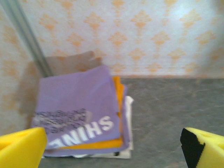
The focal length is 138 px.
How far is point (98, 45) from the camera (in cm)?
47.7
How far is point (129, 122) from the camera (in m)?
0.42
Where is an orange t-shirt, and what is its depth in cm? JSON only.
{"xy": [118, 91], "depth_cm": 38.7}
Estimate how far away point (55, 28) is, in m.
0.44
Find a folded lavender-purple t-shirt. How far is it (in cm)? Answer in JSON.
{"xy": [77, 101], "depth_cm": 35.8}
